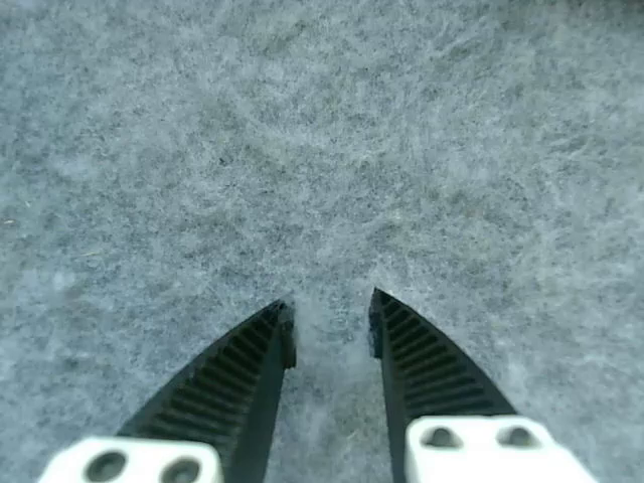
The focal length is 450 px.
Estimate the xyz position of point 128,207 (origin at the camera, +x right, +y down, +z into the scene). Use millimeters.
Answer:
(-57, -10, 135)

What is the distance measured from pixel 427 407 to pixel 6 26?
16.7 cm

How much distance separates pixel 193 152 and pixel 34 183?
0.162 ft

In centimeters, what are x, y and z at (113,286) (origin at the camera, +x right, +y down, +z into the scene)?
(-6.1, 1.3, 13.3)

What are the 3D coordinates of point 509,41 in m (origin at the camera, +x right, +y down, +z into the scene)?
(0.055, -0.058, 0.134)

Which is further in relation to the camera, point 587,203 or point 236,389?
point 587,203

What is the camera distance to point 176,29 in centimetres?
14.0

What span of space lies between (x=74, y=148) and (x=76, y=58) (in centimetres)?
2.8

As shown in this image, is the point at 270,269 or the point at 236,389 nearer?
the point at 236,389

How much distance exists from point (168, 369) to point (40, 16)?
11.7cm

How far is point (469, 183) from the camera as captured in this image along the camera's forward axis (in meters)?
0.130

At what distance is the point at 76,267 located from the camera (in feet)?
0.440

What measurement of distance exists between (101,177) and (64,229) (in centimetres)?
1.9

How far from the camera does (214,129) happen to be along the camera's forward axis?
0.445ft

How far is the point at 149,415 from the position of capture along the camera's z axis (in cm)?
8.4

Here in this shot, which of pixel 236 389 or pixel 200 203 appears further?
pixel 200 203

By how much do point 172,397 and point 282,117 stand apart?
3.29 inches

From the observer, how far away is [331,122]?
134 mm

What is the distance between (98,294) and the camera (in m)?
0.133

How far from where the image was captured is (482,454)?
75 mm

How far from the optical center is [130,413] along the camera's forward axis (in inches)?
5.09
